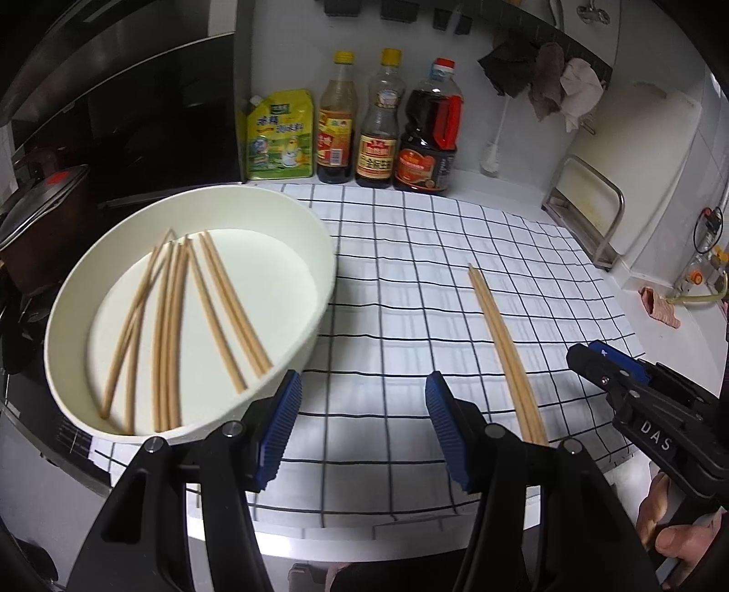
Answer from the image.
Prompt: Work out how far the surface at <593, 211> is from the camera's viewpoint.
Response: about 39.4 cm

Prompt: Which of the surface at <465, 452> and the surface at <397, 320> is at the front, depth-wise?
Response: the surface at <465, 452>

Prompt: Please identify which of the surface at <466, 350> and the surface at <403, 123> is nearest the camera.
Response: the surface at <466, 350>

Prompt: Length of the straight line joining the surface at <341, 353> and the surface at <397, 320>?
Response: about 6.8 cm

Prompt: In this image, which is closer: the surface at <495, 269> or the surface at <341, 353>?
Response: the surface at <341, 353>

Prompt: How far is the surface at <495, 269> away from the surface at <593, 211>?
Response: about 31.4 cm

